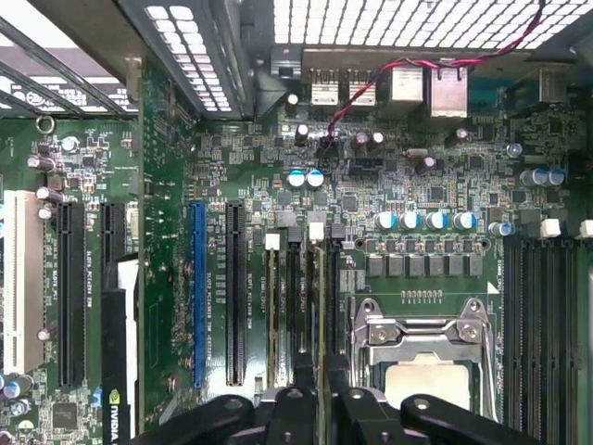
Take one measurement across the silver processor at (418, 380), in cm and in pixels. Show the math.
Physical size ~ 4.2 cm
Edge pixels: (386, 380), (468, 381)
Size in pixels = sqrt((468 - 386)**2 + (381 - 380)**2) = 82 px
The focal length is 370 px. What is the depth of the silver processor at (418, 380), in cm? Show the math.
Distance from the camera = focal length * physical size / size in pixels = 370 * 4.2 / 82 = 19.0 cm
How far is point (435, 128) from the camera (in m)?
0.180
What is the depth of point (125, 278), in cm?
12.1
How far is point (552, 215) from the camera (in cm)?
18.7
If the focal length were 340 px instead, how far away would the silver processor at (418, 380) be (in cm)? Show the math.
Distance from the camera = focal length * physical size / size in pixels = 340 * 4.2 / 82 = 17.4 cm
